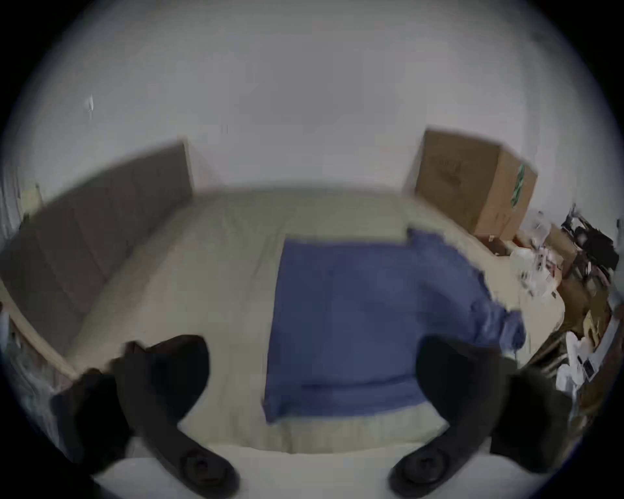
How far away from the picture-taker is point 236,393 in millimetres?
219

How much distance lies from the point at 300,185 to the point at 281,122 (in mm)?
400

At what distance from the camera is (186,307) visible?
0.352m

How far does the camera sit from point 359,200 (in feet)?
3.077

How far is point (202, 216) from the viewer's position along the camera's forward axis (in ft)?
2.467

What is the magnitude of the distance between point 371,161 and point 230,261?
101.7 cm

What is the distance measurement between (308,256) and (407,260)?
298 mm

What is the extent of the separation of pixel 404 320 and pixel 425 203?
95.7cm

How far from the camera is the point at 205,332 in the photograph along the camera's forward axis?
0.307 meters

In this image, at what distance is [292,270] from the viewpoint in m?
0.470

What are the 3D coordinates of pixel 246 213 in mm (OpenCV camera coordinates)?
(-285, -158, 762)

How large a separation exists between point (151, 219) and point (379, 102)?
135.4 cm

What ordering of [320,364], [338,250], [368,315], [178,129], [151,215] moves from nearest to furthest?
[320,364], [368,315], [338,250], [151,215], [178,129]

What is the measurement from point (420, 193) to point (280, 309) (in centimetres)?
122.9

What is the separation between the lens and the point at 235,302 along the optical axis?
1.232 ft

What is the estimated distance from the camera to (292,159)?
3.314 ft

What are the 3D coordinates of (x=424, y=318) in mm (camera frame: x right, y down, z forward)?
(248, 151, 344)

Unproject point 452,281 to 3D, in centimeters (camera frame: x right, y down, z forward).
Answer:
(41.0, 9.0, 43.5)

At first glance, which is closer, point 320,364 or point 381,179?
point 320,364

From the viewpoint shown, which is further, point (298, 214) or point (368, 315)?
point (298, 214)

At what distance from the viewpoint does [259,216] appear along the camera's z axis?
740 millimetres

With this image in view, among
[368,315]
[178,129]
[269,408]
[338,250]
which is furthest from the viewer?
[178,129]

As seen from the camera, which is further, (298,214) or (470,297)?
(298,214)
